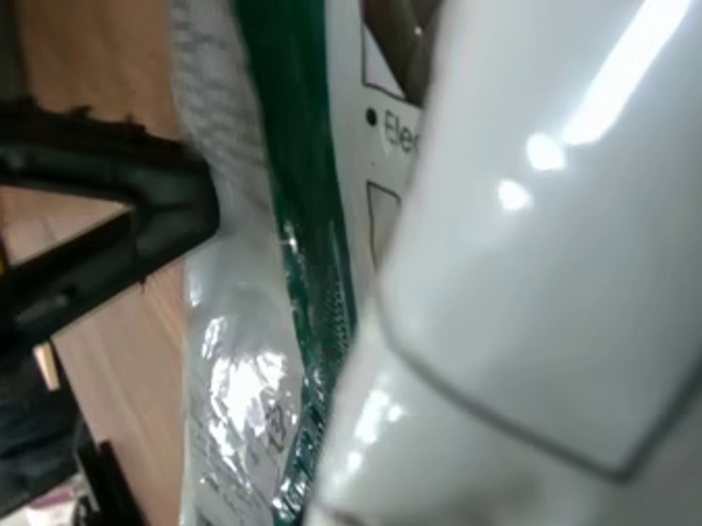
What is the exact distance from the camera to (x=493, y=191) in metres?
0.06

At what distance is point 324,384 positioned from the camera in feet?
0.36

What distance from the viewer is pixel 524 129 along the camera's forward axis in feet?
0.19

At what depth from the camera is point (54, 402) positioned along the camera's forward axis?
2.19m

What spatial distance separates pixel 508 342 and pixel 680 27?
1.18 inches

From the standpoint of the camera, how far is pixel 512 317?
0.06 meters

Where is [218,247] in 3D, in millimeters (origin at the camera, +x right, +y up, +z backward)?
(-25, 3, -131)

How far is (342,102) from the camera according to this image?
0.288 feet

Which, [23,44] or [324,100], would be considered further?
[23,44]

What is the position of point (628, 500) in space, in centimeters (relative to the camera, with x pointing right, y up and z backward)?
(2.5, -2.1, -5.9)

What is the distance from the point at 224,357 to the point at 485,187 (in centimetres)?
8.6

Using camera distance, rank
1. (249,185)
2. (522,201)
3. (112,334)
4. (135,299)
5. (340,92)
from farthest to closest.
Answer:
(112,334), (135,299), (249,185), (340,92), (522,201)

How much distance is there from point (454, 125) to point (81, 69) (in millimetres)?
206

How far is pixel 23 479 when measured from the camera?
2250mm

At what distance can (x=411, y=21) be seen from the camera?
0.07 m

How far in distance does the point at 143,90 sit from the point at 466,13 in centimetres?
13.4

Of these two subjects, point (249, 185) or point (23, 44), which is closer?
point (249, 185)

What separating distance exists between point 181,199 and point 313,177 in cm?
3.9

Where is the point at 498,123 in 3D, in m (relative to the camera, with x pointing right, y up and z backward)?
(0.013, 0.013, -0.060)

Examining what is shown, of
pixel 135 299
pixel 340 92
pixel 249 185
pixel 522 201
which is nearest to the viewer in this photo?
pixel 522 201

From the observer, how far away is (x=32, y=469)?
221.2 cm

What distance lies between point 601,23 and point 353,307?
0.06m

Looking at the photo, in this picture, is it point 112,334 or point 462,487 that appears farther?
point 112,334
